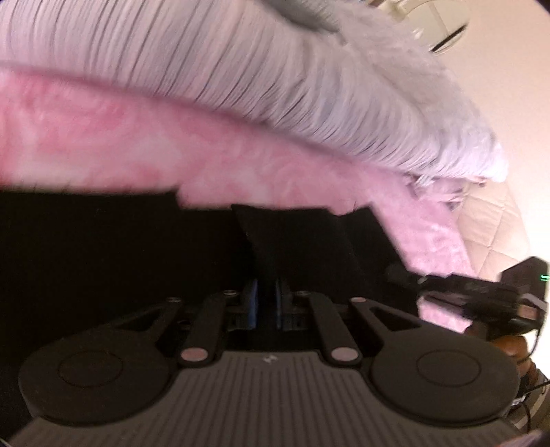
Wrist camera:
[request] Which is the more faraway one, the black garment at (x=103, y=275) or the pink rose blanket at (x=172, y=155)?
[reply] The pink rose blanket
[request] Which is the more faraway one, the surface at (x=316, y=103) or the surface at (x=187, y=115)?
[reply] The surface at (x=316, y=103)
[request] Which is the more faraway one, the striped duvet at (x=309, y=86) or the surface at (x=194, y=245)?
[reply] The striped duvet at (x=309, y=86)
